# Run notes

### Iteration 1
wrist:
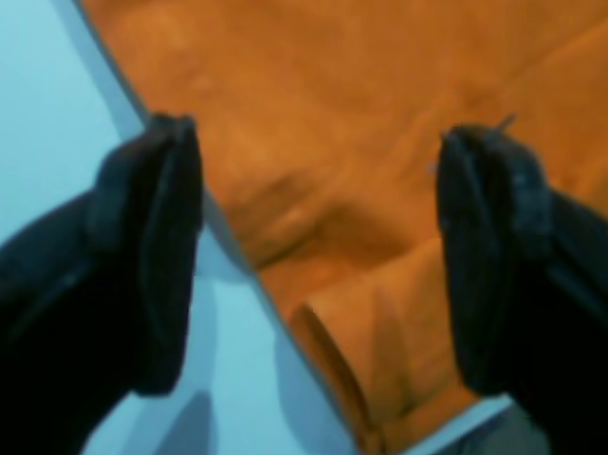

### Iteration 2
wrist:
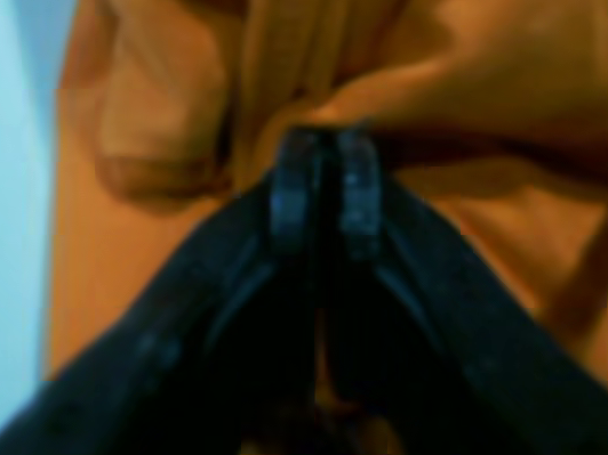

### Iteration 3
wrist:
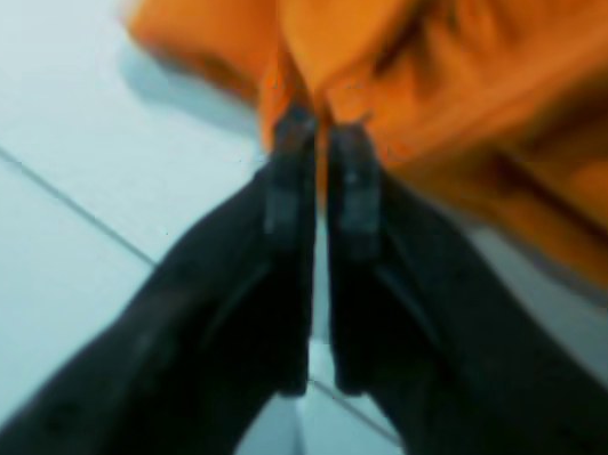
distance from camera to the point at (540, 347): 6.7 cm
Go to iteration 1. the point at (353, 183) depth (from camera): 19.4 cm
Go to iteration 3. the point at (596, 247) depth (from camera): 18.9 cm
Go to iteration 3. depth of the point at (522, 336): 6.9 cm
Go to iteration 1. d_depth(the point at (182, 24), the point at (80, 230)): 10.0 cm
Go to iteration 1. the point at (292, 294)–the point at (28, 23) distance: 11.0 cm
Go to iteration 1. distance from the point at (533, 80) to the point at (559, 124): 1.8 cm
